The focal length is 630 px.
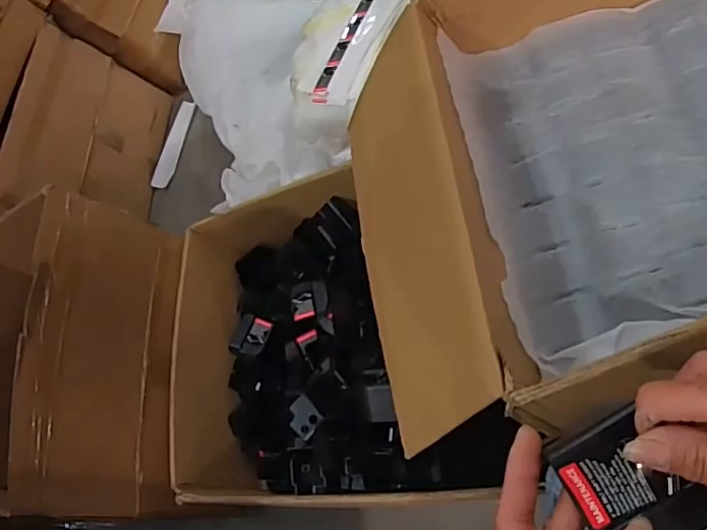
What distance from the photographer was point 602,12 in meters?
0.70

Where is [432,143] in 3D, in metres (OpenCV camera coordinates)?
(0.071, -0.117, 0.597)

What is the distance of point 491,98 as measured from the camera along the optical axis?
735 millimetres

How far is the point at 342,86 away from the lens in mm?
957

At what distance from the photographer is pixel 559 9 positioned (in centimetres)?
70.2

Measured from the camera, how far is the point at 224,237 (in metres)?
1.12

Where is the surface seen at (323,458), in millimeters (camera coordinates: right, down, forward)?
(-48, 266, 855)

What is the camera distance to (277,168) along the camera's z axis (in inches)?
47.96

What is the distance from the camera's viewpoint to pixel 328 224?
1.06 m

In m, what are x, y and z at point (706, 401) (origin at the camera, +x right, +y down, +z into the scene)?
(0.133, 0.050, 0.205)

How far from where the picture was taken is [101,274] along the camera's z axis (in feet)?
3.29

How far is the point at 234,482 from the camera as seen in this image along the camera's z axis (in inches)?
42.75
